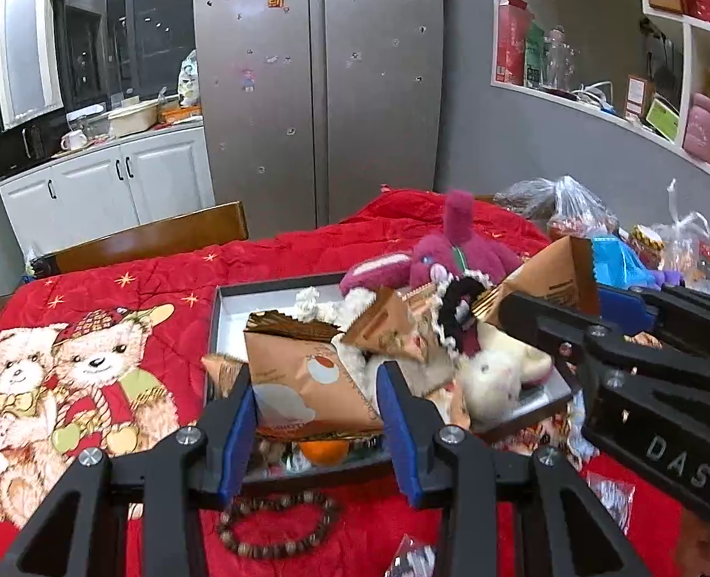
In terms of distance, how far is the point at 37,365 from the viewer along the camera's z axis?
0.848ft

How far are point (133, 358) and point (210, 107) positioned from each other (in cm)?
98.4

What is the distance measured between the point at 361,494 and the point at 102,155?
68.97 inches

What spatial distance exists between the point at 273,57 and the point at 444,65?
2.249 ft

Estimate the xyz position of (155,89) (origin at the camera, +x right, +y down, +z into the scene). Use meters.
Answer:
(-1.106, -1.141, 1.431)

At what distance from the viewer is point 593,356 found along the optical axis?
87 mm

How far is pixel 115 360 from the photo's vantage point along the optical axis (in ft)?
0.95

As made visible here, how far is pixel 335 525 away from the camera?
0.20 m

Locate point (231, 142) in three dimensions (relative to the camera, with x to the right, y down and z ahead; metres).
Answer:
(-0.426, -0.517, 1.049)

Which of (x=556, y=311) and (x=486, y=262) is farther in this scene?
(x=486, y=262)

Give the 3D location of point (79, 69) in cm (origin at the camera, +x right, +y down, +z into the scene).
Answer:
(-161.0, -133.3, 118.4)

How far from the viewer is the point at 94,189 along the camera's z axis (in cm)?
126.7

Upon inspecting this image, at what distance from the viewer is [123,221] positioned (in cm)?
142.9

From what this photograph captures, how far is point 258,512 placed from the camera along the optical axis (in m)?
0.20

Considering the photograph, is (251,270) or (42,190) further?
(42,190)

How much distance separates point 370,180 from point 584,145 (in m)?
0.82

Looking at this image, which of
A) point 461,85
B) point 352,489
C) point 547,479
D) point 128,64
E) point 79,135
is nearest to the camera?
point 547,479

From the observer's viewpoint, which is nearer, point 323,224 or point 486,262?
point 486,262

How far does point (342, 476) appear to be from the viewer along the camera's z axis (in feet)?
0.67

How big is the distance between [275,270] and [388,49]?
3.363 feet

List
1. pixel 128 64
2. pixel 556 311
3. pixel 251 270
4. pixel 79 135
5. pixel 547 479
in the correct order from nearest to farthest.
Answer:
pixel 547 479 → pixel 556 311 → pixel 251 270 → pixel 79 135 → pixel 128 64

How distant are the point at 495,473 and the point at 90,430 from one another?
32.5 cm

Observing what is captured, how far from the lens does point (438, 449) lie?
0.08 m
